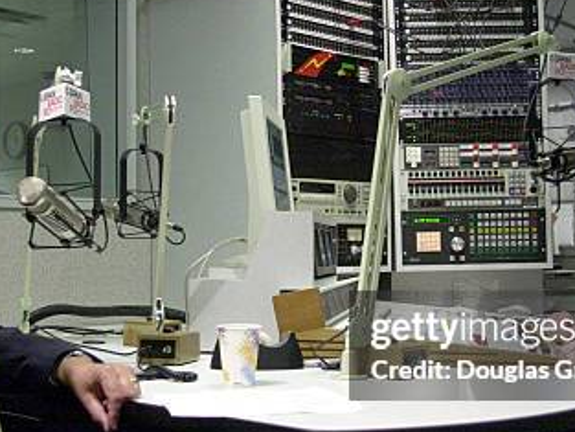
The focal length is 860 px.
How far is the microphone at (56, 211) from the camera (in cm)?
180.3
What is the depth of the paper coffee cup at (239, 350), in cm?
133.0
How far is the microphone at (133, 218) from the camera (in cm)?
219.1
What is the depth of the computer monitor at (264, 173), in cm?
166.1
